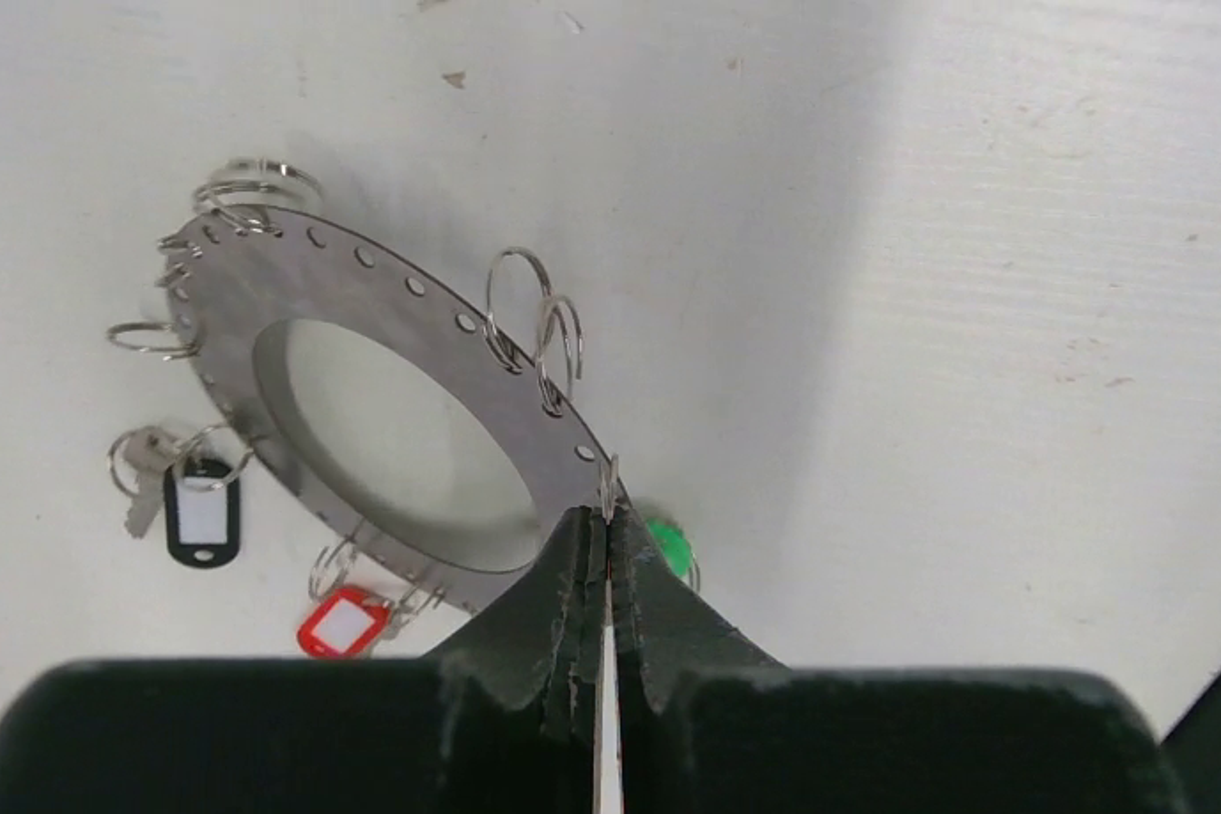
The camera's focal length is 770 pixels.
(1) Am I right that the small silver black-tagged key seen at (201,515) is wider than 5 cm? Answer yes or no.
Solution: no
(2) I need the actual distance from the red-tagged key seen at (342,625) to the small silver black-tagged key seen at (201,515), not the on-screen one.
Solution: They're about 6 cm apart.
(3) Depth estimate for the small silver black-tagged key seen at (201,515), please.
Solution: It's about 26 cm away.
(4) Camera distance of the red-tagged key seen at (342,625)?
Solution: About 28 cm from the camera.
